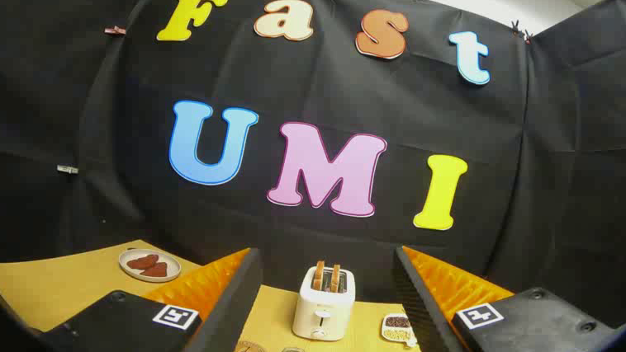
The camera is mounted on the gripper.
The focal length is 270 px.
**Estimate how far from the lens pixel <127, 120> is. I need it in inches. Answer in a sentence.**
Pixel <127, 120> appears at a camera distance of 34.9 inches.

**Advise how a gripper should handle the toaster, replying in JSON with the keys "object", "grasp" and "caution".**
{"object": "toaster", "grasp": "Close the jaws on opposite sides of the body and keep it upright.", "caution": "Avoid the slots on top, which may be hot, and don't tip out what is in them."}

**What's the camera's distance to pixel <410, 102>? I need it in inches. Answer in a sentence.**
Pixel <410, 102> sits 33.0 inches from the camera.

**Ranking the white toaster at <324, 305> and pixel <199, 119> by distance from the camera, which comes out farther? Answer in a sentence.**
Between the white toaster at <324, 305> and pixel <199, 119>, the greater distance from the camera belongs to pixel <199, 119>.

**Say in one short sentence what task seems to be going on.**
The gripper seems to be approaching a toaster with bread in it, perhaps to take out a slice or operate it.

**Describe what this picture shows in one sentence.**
Two gripper jaws with orange inner faces and square markers reach over a yellowish tabletop holding a white toaster with two slices of bread and some dishes, in front of a black backdrop with colourful letters reading "Fast UMI".

